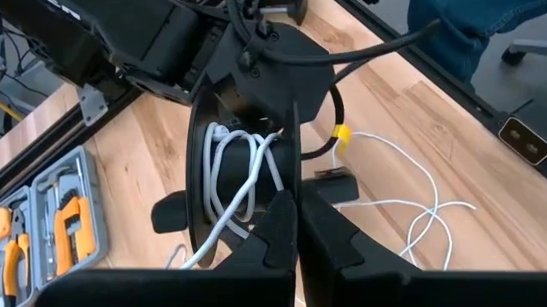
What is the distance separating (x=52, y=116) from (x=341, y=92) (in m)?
0.570

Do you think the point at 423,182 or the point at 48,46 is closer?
the point at 423,182

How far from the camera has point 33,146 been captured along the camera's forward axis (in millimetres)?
603

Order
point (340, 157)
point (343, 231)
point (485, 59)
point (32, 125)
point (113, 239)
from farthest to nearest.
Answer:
point (485, 59)
point (32, 125)
point (113, 239)
point (340, 157)
point (343, 231)

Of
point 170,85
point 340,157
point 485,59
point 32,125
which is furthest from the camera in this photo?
point 485,59

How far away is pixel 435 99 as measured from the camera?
36.7cm

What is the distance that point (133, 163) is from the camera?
51.2cm

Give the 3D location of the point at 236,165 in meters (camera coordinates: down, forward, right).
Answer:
(0.004, 0.122, -0.014)

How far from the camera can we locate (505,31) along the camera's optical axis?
1.786 ft

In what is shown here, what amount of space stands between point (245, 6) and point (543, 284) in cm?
53.2

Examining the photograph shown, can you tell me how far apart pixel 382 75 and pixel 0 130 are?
2.492 meters

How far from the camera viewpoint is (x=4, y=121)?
204.3 cm

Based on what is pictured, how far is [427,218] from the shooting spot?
0.329m

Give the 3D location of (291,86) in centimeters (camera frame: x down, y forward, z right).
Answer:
(-4.1, 19.7, 1.1)

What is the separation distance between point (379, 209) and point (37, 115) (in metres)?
0.690

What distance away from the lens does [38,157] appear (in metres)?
0.593

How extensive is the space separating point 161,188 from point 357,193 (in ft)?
1.013

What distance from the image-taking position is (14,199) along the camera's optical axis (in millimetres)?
558

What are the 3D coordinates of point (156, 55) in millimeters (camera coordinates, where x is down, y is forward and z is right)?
(-67, 220, -81)

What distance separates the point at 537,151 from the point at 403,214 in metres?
0.128

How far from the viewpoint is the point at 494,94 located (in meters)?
1.043

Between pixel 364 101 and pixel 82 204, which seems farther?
pixel 82 204

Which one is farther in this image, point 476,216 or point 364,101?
point 364,101
